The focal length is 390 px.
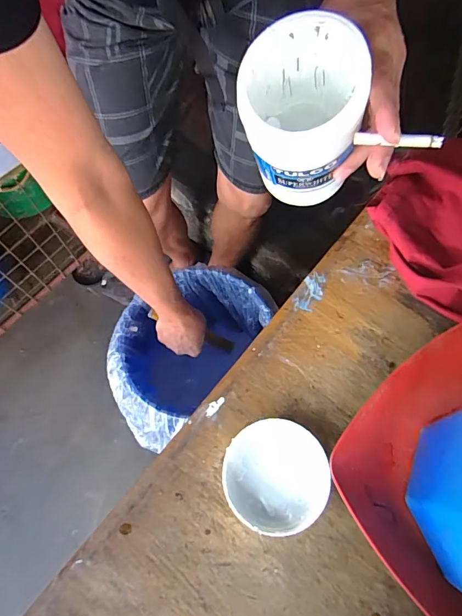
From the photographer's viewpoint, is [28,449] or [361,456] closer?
[361,456]

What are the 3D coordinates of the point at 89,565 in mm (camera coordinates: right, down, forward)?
(-120, 218, 329)

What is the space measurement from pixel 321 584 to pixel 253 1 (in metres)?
0.63

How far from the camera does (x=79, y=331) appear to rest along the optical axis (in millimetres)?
1148

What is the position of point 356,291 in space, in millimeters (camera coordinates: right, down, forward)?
(137, -18, 423)

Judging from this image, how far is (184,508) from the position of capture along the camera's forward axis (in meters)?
0.35

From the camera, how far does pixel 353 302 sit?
419mm

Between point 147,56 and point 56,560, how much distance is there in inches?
41.68

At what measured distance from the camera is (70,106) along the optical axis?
299mm

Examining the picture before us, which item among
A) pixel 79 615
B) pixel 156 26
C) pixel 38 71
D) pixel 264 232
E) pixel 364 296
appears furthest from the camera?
pixel 264 232

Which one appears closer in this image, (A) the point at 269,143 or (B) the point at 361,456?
(A) the point at 269,143

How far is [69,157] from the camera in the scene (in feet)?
1.08

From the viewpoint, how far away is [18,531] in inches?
37.56

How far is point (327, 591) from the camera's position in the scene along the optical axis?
0.32m

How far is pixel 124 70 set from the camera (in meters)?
0.56

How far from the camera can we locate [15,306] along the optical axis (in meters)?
1.02

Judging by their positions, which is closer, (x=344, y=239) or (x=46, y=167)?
(x=46, y=167)

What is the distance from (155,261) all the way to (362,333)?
0.26m

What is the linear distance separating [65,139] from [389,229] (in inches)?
12.90

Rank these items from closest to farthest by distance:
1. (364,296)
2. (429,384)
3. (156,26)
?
(429,384) < (364,296) < (156,26)

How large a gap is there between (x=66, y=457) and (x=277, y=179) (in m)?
0.95

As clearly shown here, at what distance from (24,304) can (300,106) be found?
930 mm

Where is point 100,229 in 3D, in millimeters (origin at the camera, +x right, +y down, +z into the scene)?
(-134, -81, 399)
